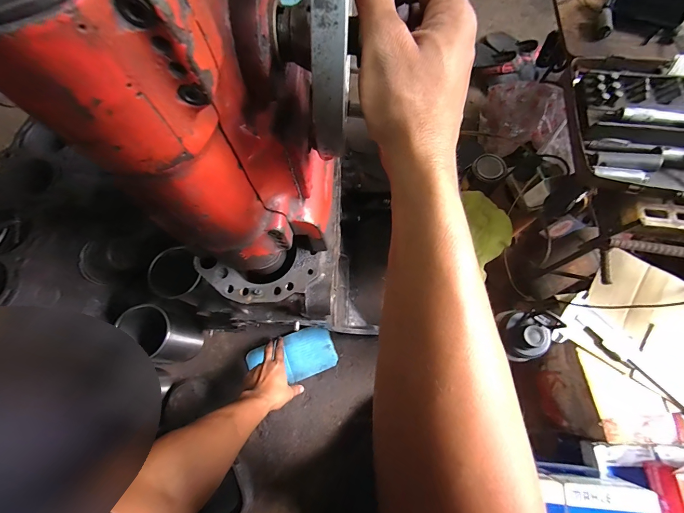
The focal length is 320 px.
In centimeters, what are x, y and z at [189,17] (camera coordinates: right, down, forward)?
(-6.7, -10.5, 14.1)

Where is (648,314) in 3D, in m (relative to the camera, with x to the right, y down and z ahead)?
(0.505, 0.096, 0.530)

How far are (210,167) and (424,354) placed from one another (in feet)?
0.605

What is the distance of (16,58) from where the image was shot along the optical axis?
11.8cm

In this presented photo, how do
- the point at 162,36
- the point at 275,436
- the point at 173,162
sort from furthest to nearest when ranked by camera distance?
the point at 275,436 → the point at 173,162 → the point at 162,36

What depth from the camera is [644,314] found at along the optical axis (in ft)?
1.743

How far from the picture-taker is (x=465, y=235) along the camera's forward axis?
195 mm

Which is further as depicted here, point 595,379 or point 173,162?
point 595,379

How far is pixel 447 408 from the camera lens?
16.9 cm

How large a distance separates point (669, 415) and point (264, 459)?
0.694 meters

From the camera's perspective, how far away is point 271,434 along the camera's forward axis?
0.659 meters

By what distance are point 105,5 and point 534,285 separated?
0.740 m

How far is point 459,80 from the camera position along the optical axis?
7.37 inches

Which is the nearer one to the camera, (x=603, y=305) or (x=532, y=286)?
(x=603, y=305)

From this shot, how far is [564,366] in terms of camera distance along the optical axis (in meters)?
0.569

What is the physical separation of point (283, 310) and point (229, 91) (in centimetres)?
34.6

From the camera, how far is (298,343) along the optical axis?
27.61 inches

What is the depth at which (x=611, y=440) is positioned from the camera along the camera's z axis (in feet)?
1.596

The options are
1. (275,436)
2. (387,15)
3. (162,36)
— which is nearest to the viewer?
(162,36)

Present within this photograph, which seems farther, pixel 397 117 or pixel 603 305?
pixel 603 305

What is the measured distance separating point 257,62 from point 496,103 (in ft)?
2.333

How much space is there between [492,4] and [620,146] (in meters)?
0.920

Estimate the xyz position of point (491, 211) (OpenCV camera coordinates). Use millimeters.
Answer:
(269, -81, 580)
